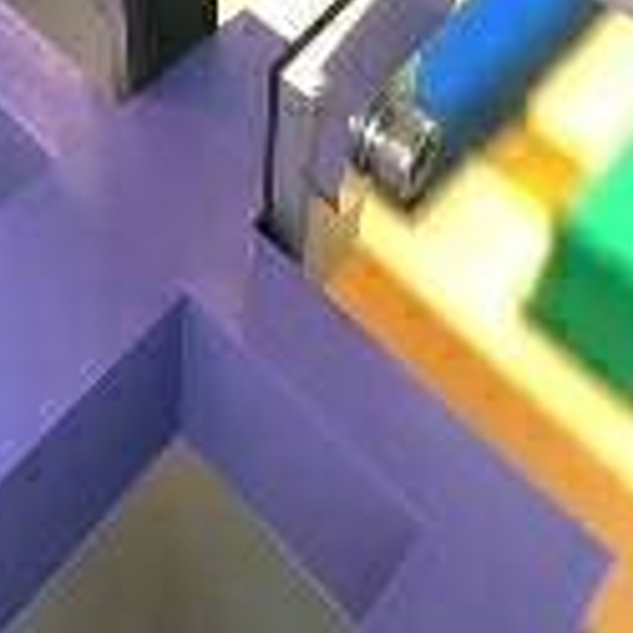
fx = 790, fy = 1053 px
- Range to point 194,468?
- About 24.8 cm from the camera.
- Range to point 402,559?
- About 11.0 cm from the camera.
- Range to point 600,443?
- About 21.1 cm from the camera.
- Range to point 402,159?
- About 11.8 cm from the camera.
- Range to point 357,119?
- About 11.7 cm from the camera.
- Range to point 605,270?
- About 20.9 cm from the camera.
